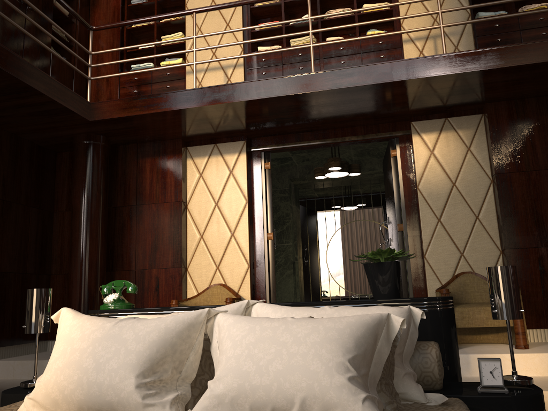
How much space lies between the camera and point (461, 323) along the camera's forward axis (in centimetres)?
335

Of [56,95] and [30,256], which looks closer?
[56,95]

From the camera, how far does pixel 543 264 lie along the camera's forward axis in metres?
3.64

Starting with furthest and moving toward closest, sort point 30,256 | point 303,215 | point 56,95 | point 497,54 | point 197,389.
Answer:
point 303,215 → point 30,256 → point 56,95 → point 497,54 → point 197,389

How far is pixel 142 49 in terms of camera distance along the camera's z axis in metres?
5.06

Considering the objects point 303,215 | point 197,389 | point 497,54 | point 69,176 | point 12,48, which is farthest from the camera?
point 303,215

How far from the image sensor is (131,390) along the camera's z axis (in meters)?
1.17

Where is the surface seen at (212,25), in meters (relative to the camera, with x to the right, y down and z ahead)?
(-0.61, -1.80, 4.75)

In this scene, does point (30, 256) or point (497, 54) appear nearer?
point (497, 54)

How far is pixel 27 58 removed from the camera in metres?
4.20

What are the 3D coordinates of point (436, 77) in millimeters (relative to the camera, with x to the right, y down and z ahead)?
(1183, -927, 3446)

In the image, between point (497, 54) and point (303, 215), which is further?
point (303, 215)

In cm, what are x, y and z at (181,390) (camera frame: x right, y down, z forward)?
(-25, 49, 127)

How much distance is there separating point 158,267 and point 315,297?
2.34 meters

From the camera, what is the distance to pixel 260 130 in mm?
4378

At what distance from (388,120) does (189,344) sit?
11.1 feet

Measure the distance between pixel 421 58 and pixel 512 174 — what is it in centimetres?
122

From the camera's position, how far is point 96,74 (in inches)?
198

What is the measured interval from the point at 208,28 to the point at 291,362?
4.28 m

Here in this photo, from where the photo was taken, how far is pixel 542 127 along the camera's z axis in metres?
3.82

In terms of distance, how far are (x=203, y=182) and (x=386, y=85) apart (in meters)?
1.89

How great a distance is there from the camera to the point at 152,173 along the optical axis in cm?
450

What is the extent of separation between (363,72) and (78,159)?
2599 millimetres
